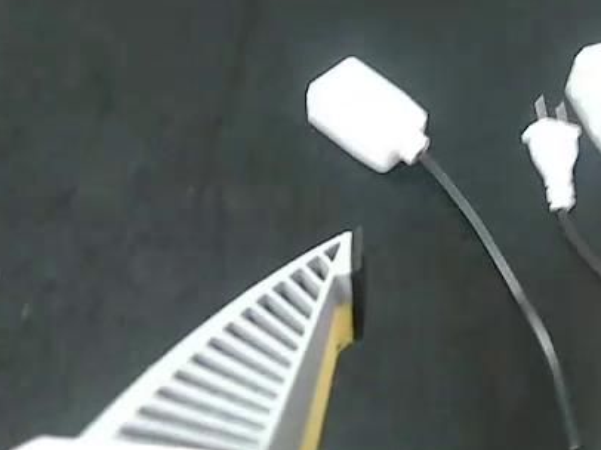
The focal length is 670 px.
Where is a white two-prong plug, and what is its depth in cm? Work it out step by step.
Position in the image: (551, 141)
Edges: (531, 152), (576, 155)
Span in the image = sqrt((576 - 531)**2 + (155 - 152)**2) = 45 px
Physical span ~ 1.9 cm
Depth = focal length * physical span / span in the image = 670 * 1.9 / 45 = 28.3 cm
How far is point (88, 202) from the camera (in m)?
0.257
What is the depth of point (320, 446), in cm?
21.7
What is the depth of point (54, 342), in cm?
22.8
